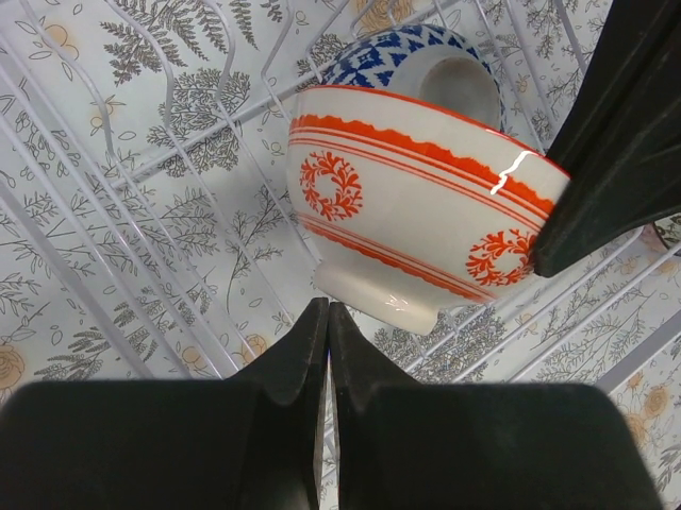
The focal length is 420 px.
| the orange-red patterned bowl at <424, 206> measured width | 0.08 m |
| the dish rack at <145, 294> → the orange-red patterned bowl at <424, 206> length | 0.20 m |
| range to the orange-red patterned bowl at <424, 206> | 0.11 m |
